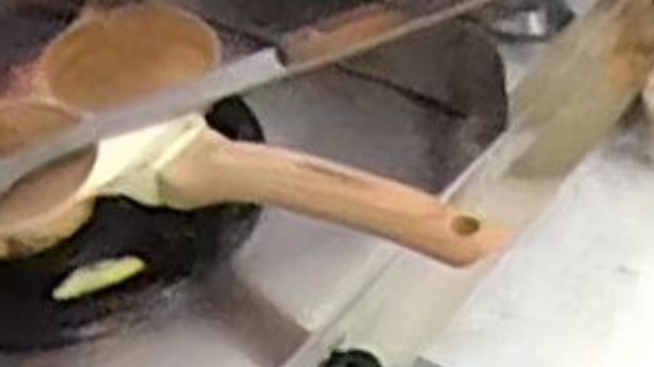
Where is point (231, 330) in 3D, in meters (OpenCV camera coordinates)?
(-0.047, 0.073, 0.676)

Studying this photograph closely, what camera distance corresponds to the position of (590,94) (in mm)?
895

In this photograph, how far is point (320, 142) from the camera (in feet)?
2.460

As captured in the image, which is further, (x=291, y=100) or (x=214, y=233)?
(x=291, y=100)

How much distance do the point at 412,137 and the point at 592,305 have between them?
171 mm

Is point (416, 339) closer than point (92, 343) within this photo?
No

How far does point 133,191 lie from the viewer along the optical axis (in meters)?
0.636

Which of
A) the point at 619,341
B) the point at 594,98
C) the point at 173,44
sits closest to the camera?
the point at 173,44

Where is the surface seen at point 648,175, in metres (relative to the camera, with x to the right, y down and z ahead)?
(0.207, -0.005, 0.877)

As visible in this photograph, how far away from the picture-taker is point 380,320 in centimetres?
77.8

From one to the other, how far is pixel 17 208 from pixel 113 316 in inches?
2.73

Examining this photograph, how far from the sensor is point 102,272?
0.663 m

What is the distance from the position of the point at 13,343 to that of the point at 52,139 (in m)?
0.100

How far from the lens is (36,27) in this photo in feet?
2.554

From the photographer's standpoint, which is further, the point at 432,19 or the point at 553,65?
the point at 553,65

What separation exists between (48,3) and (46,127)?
0.132 meters

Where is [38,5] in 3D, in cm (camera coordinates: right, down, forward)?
(-16.3, -10.0, 77.9)

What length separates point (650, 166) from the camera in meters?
0.879

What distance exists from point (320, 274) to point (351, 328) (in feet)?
0.125

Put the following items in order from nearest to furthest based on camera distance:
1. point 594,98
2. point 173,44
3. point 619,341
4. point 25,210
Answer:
1. point 25,210
2. point 173,44
3. point 619,341
4. point 594,98

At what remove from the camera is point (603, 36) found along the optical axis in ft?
2.832

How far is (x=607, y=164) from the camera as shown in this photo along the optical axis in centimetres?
87.3

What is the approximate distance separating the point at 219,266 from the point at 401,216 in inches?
5.54
